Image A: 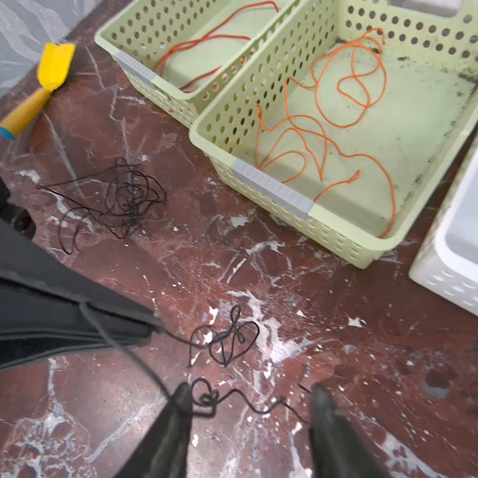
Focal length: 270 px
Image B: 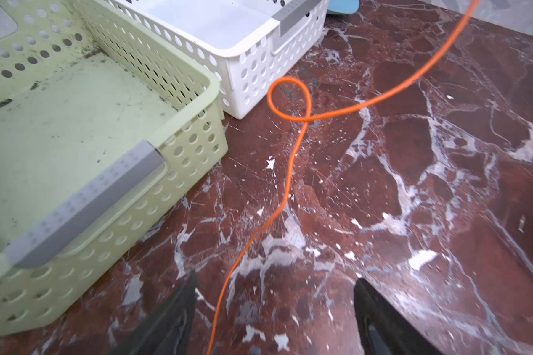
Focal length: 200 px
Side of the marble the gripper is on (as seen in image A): left
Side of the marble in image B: right.
